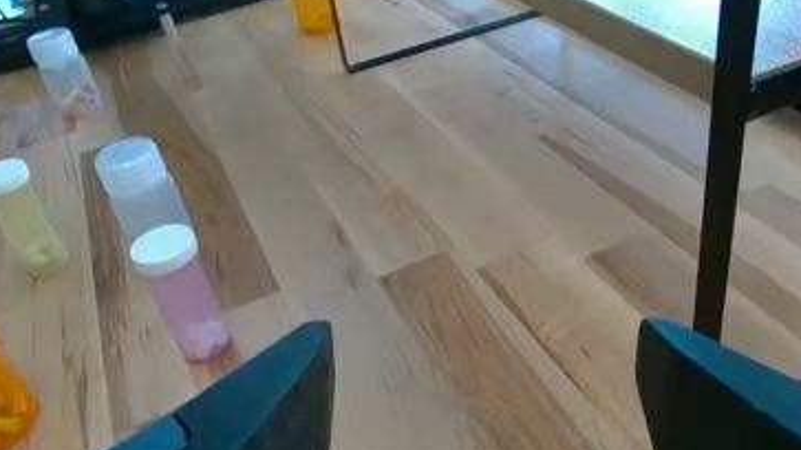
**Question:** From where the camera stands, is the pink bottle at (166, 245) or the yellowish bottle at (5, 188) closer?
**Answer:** the pink bottle

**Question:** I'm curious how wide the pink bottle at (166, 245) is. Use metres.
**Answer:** 0.023 metres

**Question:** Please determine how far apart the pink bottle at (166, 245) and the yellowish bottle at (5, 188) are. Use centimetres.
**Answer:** 13.0 centimetres

